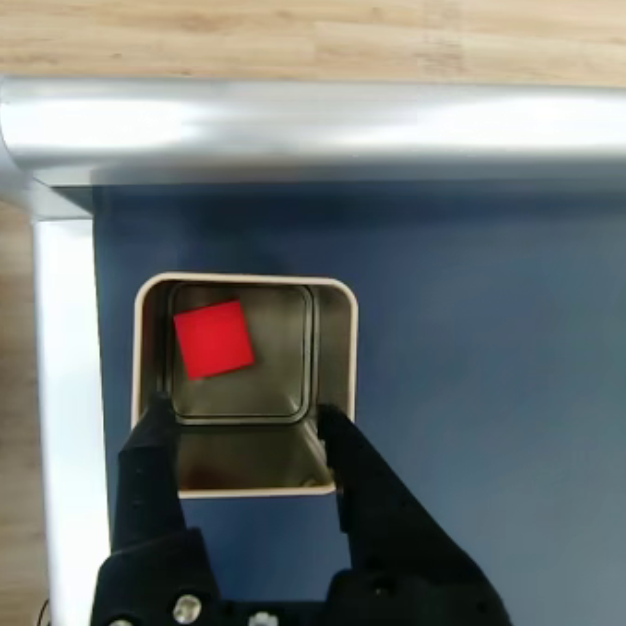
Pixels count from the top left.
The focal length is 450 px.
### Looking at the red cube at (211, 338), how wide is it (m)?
about 0.034 m

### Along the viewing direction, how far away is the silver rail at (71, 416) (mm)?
about 224 mm

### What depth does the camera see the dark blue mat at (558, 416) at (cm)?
about 27.1 cm

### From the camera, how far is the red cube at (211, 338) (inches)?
about 8.6 in

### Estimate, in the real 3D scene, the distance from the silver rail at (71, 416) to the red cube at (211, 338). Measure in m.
about 0.080 m

